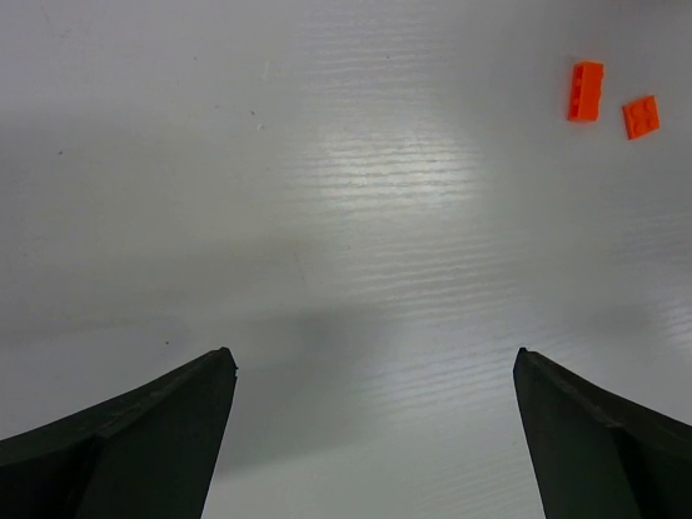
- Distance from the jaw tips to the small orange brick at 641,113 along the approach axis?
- Something like 132 mm.
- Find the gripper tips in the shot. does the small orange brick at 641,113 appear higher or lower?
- In the shot, the small orange brick at 641,113 appears higher than the gripper tips.
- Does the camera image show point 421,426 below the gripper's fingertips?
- Yes.
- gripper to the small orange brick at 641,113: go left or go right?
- Easy: right.
